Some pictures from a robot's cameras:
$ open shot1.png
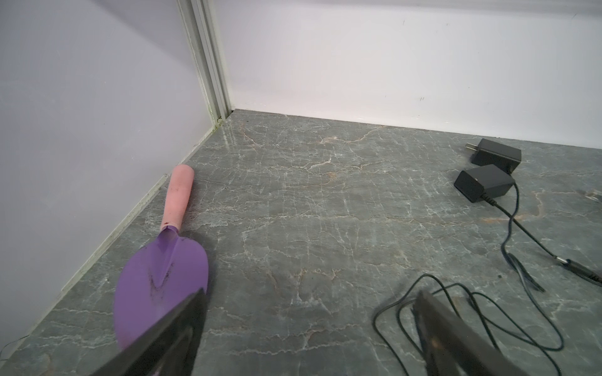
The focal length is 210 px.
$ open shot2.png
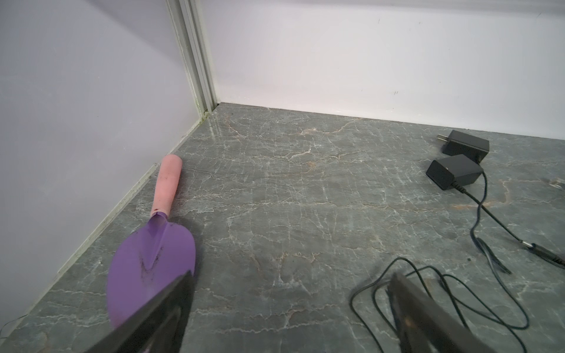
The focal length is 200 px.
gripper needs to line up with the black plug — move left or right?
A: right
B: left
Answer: A
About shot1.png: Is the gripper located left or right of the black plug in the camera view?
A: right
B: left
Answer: B
